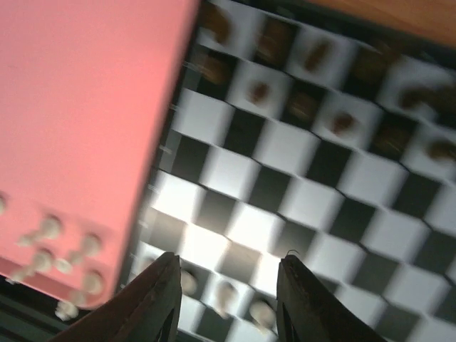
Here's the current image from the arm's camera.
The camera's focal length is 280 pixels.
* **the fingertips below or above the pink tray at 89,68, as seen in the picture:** below
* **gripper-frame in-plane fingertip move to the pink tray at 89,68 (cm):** left: 12, up: 5
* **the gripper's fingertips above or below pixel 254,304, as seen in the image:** above
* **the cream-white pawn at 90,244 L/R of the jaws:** left
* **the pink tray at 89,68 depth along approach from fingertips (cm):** 16
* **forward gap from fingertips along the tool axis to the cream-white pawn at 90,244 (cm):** 12
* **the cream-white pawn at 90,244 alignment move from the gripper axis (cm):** left: 13, down: 10
